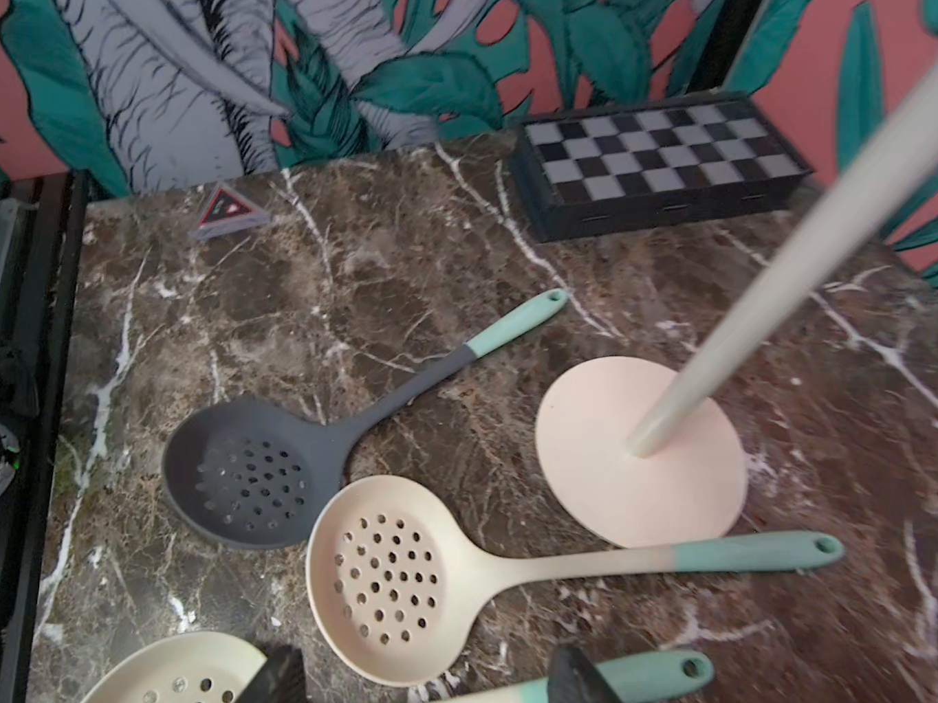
the small triangular marker from gripper fingertips: 44 centimetres
